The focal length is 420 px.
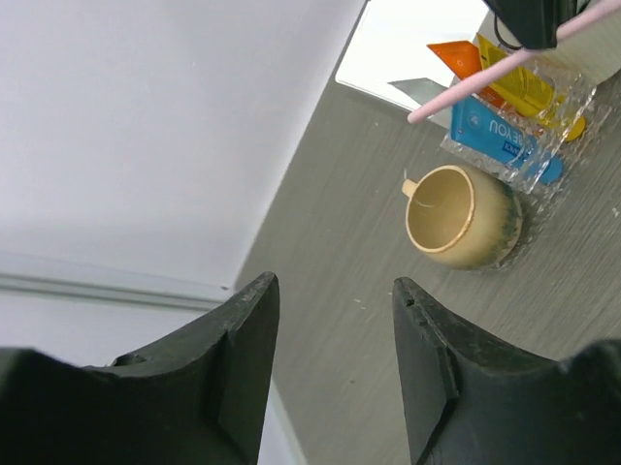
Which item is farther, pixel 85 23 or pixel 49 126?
pixel 49 126

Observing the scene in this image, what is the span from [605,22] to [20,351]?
418 mm

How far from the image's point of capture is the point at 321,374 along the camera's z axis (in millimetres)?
628

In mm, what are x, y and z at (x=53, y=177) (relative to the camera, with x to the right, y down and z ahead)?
(-441, -94, 752)

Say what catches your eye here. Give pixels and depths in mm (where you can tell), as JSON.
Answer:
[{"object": "blue toothpaste", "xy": [497, 136], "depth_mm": 327}, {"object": "mug", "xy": [458, 215]}, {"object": "tray", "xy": [599, 102]}]

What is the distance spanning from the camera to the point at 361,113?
683 millimetres

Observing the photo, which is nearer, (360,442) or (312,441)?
(360,442)

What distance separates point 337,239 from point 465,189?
283 mm

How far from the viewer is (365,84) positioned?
65.7 centimetres

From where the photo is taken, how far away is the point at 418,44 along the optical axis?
0.598 metres

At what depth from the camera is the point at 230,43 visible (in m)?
0.741

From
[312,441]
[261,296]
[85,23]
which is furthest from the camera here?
[85,23]

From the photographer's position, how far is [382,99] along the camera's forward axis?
0.630 meters

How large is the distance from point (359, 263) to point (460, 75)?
317 mm

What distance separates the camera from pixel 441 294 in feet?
1.564

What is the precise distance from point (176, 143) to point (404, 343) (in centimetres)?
75.7

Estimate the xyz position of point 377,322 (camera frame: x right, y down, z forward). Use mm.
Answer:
(90, 119, 552)

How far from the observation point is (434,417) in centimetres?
8.0
